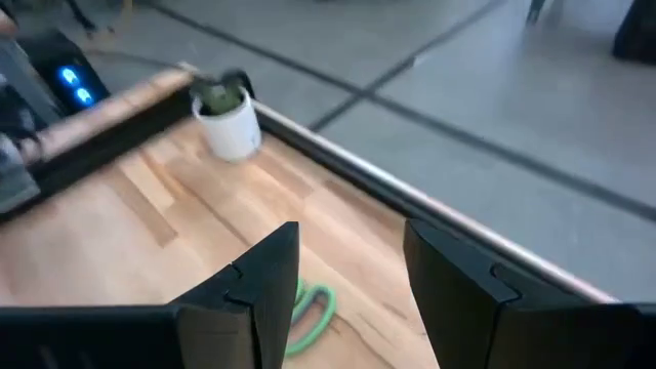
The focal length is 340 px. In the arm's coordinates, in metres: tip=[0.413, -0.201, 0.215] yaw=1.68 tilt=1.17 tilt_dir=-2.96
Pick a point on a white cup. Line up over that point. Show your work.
White cup: pixel (230, 121)
Where the gripper would land: below the picture
Error right in the picture ≈ -0.160 m
Error up in the picture ≈ 0.298 m
Picture right, in the arm's axes = (cos(yaw), sin(yaw)) = (cos(1.68), sin(1.68)) = (-0.109, 0.994)
Picture up, in the arm's axes = (-sin(yaw), cos(yaw)) = (-0.994, -0.109)
Move = error right × picture right + error up × picture up = -0.160 × (-0.109, 0.994) + 0.298 × (-0.994, -0.109) = (-0.279, -0.192) m
Target = tip + move = (0.413, -0.201) + (-0.279, -0.192) = (0.134, -0.393) m
Length of the move = √((-0.279)² + (-0.192)²) = 0.339 m
Lined up already (within 0.02 m)? 0.339 ≥ 0.02, so no
